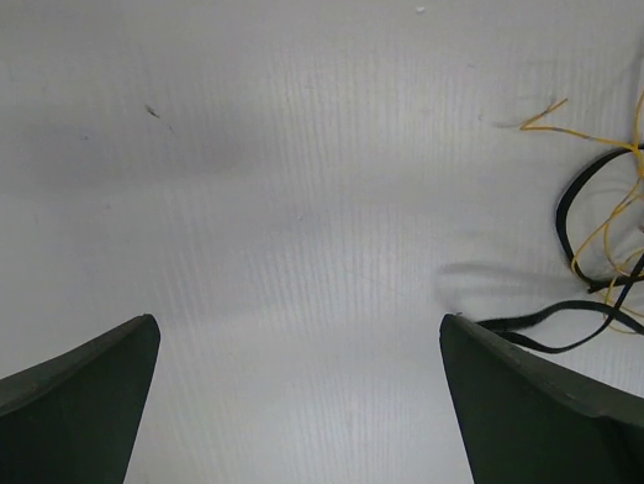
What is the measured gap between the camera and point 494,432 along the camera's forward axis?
0.109 meters

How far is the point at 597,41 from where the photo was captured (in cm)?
26.4

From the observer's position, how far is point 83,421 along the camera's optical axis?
97 mm

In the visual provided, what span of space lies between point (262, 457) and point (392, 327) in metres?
0.117

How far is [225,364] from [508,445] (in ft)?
0.654

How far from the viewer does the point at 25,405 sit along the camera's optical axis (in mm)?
78

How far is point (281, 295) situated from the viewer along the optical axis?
0.269 meters

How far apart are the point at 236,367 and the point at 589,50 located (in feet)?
0.839

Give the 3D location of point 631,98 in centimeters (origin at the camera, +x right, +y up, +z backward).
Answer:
(16.7, 7.8, -27.6)

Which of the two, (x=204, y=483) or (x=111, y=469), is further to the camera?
(x=204, y=483)

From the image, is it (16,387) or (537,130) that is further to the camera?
(537,130)

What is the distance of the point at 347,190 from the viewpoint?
26.0cm

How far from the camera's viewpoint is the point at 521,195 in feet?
0.920

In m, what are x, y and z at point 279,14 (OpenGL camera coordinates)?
(-0.021, 0.105, -0.230)

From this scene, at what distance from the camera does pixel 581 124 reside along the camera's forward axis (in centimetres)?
27.5

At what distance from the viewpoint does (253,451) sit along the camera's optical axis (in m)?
0.295

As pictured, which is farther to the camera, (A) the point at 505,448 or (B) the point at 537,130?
(B) the point at 537,130

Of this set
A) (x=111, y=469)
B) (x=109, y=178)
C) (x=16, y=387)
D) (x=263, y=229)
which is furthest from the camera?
(x=263, y=229)

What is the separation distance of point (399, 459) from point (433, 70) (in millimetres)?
240

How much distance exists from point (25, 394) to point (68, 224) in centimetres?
17.3

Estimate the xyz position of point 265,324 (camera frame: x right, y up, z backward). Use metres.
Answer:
(-0.033, -0.047, -0.272)

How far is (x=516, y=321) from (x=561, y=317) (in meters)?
0.031

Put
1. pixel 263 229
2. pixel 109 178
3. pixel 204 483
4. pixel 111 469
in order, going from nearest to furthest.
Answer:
pixel 111 469, pixel 109 178, pixel 263 229, pixel 204 483
